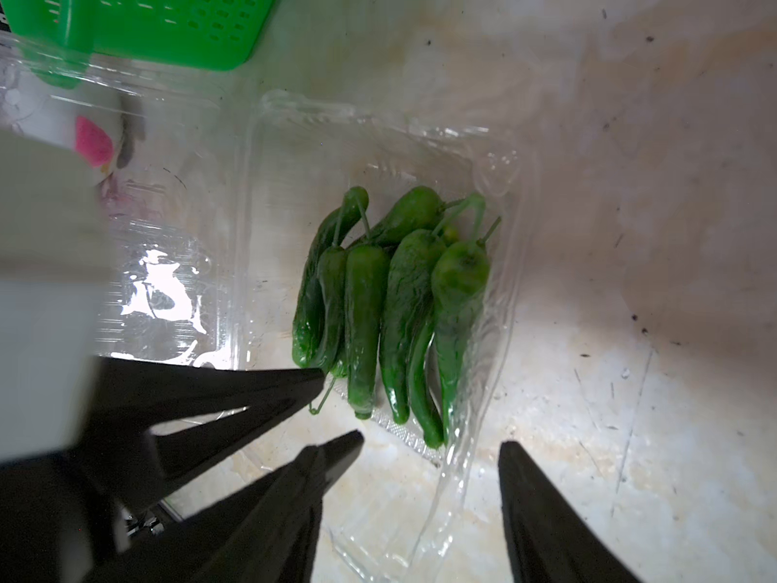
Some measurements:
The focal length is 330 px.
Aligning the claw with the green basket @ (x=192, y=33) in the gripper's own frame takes 12 centimeters to the left and 12 centimeters up.
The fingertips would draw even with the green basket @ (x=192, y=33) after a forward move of 16 centimeters.
